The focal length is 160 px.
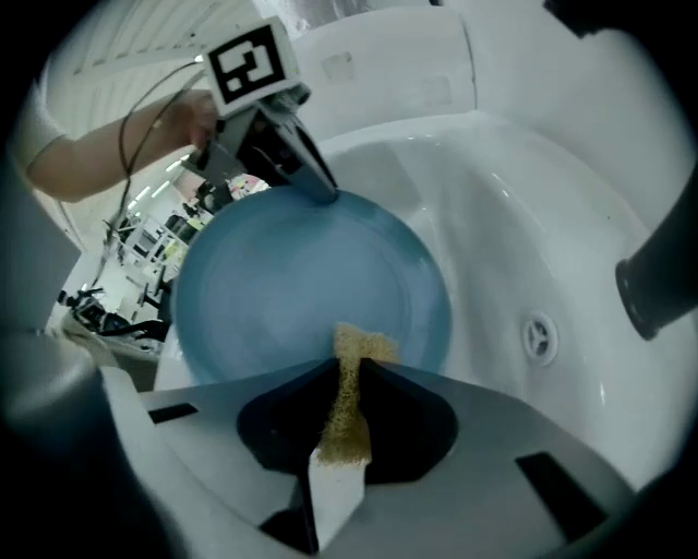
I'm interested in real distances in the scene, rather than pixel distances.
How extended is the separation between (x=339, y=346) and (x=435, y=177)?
9.49 inches

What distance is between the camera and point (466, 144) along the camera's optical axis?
12.8 cm

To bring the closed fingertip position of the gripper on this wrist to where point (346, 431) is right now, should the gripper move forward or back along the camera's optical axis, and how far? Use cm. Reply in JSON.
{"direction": "back", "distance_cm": 2.0}

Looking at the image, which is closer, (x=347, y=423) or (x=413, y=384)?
(x=413, y=384)

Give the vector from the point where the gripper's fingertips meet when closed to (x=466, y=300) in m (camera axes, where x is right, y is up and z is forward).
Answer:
(0.121, 0.031, 0.035)

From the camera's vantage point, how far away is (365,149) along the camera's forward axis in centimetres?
20.6

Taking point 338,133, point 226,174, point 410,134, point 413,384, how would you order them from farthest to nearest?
point 338,133 → point 410,134 → point 226,174 → point 413,384

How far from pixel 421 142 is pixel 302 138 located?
157mm

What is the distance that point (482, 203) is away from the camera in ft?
0.38

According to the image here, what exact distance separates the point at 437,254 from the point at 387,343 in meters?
0.13

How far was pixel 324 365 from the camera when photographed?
9.0 cm

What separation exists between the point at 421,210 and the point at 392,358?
21.3 cm

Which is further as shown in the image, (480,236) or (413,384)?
(480,236)

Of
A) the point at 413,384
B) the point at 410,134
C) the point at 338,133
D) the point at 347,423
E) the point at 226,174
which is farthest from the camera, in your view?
the point at 338,133

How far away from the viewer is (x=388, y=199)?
240mm

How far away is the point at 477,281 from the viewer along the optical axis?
0.13 metres

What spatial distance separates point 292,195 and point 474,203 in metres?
0.18

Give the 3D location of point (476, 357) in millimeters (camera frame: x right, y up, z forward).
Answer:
(109, -68, 115)

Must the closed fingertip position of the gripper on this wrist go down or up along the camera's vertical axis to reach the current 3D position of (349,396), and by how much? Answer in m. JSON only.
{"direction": "down", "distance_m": 0.025}

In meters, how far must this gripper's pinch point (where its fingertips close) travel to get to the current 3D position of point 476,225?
0.16

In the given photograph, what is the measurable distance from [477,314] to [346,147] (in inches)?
10.89

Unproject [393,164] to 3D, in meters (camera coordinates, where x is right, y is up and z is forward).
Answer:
(0.063, 0.168, 0.210)

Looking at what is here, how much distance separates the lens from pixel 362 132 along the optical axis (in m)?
0.23

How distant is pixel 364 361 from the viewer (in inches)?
3.90

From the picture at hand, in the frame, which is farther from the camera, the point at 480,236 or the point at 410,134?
the point at 410,134

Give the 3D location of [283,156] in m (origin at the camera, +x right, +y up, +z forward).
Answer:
(-0.062, 0.114, 0.127)

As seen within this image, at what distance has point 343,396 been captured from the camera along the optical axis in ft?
0.31
